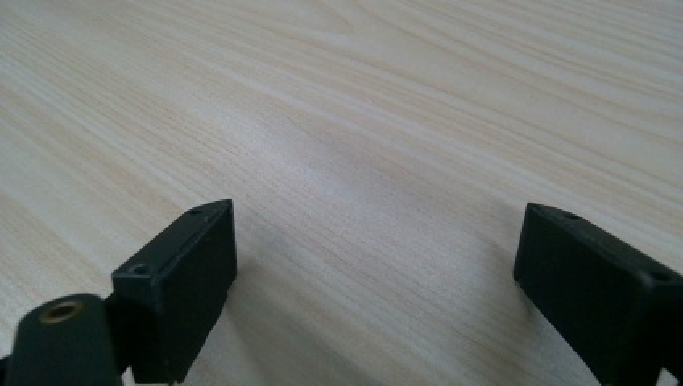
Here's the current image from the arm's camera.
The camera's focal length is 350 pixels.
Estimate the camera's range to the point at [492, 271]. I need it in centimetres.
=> 10.3 cm or so.
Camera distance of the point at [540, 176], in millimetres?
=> Maybe 119 mm.
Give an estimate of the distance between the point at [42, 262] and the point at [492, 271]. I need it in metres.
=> Roughly 0.135 m in a straight line.
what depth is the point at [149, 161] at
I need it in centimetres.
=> The depth is 12.2 cm.
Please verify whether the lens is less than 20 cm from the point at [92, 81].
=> Yes.
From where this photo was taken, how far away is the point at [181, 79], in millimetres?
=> It's roughly 141 mm from the lens.
